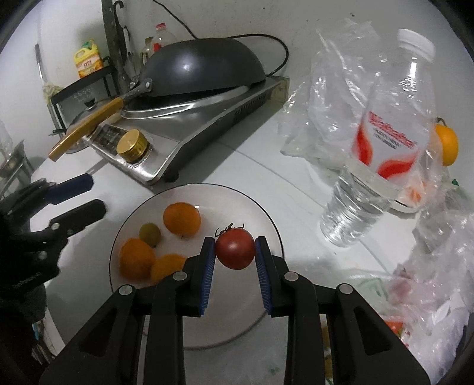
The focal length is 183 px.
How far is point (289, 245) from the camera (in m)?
0.192
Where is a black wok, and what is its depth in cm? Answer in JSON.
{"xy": [204, 68], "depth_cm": 26.2}
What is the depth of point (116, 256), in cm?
15.6
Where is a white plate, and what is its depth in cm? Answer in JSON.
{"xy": [266, 219], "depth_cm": 17.9}
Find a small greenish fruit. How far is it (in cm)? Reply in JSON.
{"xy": [150, 234], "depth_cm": 17.7}
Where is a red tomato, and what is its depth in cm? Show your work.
Location: (235, 248)
Edge pixels: (231, 269), (238, 226)
Size in pixels = sqrt((238 - 231)^2 + (269 - 226)^2) = 44 px
True size: about 2.9 cm
Depth = focal length * true size / size in pixels = 183 * 2.9 / 44 = 12.1 cm
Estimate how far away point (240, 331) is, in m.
0.112
